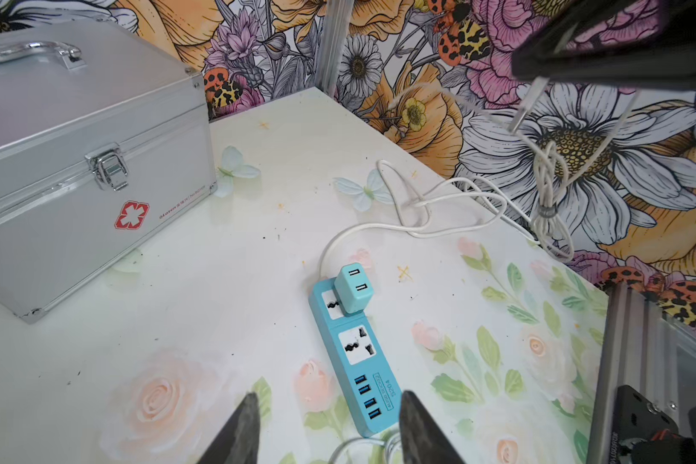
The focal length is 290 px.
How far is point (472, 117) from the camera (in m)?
0.561
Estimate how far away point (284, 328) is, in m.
0.344
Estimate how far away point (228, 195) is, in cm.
44.1
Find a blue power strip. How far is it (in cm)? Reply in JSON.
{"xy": [365, 377], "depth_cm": 30.3}
